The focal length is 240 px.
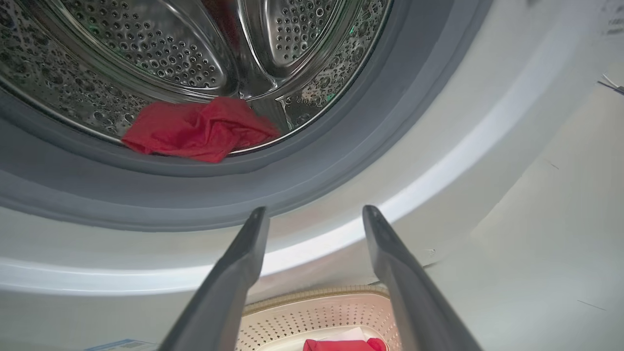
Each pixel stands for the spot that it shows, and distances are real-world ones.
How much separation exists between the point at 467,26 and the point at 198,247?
0.228 metres

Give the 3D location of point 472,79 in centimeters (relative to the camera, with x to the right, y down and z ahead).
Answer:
(9.8, -5.7, 14.2)

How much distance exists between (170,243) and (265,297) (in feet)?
0.481

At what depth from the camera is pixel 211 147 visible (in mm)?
206

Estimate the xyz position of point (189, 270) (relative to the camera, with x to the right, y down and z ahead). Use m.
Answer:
(-0.110, 0.088, 0.210)

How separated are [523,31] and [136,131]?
26.9cm

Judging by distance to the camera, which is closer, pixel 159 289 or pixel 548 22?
pixel 548 22

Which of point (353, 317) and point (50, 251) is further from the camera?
point (353, 317)

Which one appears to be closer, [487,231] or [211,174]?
[211,174]

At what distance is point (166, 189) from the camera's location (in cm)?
17.4

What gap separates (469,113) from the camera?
0.535 feet

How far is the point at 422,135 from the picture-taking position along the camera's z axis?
0.169 metres

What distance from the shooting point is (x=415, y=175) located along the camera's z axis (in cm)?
20.1

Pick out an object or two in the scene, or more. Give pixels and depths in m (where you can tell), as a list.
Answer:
- steel drum (160,54)
- crumpled red garment (200,129): 0.206 m

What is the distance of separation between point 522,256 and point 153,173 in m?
0.610

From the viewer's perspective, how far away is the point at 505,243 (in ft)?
1.521

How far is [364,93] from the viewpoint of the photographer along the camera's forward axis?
162mm

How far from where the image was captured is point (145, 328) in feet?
0.796
